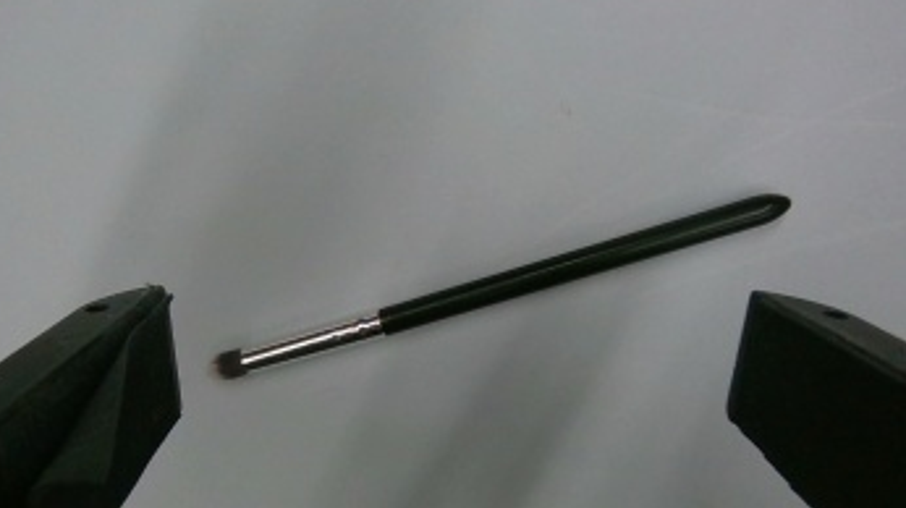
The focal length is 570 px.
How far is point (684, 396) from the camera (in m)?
0.146
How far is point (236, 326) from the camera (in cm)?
16.3
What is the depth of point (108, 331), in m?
0.073
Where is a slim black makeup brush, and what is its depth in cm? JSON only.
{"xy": [498, 289], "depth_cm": 14.9}
